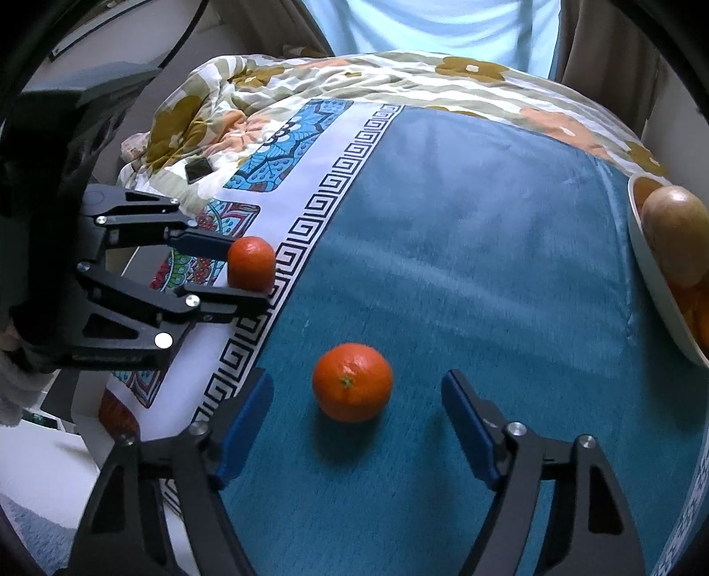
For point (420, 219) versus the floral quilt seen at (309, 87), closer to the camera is point (420, 219).
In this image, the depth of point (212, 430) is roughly 7 centimetres.
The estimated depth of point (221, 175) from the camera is 55 centimetres.
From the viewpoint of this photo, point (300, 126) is 26 centimetres away.
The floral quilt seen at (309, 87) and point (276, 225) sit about 87 centimetres from each other.
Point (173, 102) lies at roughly 55 centimetres from the camera.
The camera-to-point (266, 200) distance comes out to 21 centimetres.
